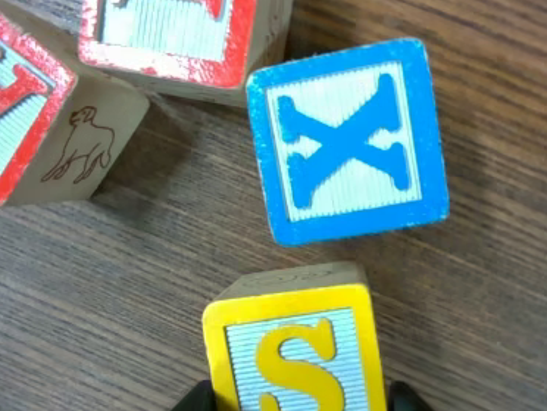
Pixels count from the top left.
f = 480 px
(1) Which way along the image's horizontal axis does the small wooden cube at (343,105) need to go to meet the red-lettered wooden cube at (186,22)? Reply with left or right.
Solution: left
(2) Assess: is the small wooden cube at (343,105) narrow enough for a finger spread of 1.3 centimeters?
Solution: no
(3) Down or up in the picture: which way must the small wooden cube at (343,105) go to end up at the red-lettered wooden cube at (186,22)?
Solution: up
